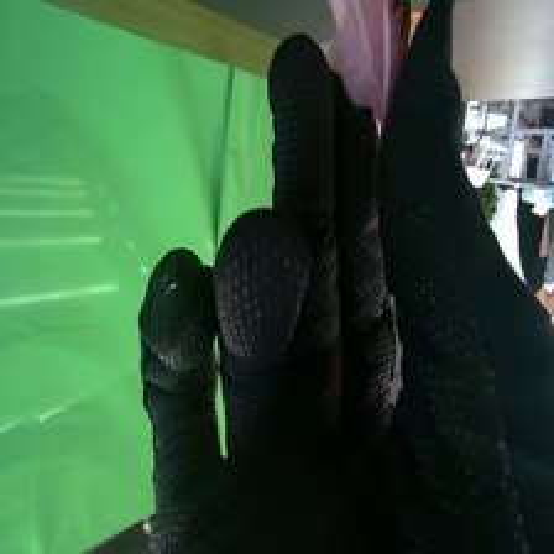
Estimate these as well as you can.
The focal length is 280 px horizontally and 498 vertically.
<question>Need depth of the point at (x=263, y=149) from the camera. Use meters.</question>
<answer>1.237 meters</answer>
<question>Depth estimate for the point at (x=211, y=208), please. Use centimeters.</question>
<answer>112.8 centimeters</answer>
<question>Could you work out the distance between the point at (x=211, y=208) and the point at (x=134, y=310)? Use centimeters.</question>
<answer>35.7 centimeters</answer>
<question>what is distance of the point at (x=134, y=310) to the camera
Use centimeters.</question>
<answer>102.3 centimeters</answer>
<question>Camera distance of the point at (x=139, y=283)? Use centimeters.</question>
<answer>101.5 centimeters</answer>
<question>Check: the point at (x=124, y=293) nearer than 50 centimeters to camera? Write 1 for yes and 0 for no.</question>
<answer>0</answer>
